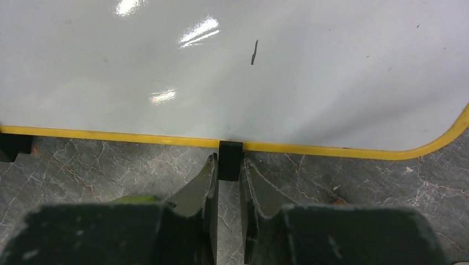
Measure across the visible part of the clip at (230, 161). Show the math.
True span ~ 2.4 cm
Endpoints: (229, 180), (232, 141)
Span in the image = sqrt((232 - 229)**2 + (180 - 141)**2) = 39 px
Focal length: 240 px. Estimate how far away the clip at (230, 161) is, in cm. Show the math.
Distance = focal length * true span / span in the image = 240 * 2.4 / 39 = 14.8 cm
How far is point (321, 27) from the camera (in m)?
0.135
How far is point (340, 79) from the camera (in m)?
0.141
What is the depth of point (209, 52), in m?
0.145
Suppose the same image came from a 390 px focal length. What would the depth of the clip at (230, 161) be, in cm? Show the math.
Distance = focal length * true span / span in the image = 390 * 2.4 / 39 = 24.0 cm
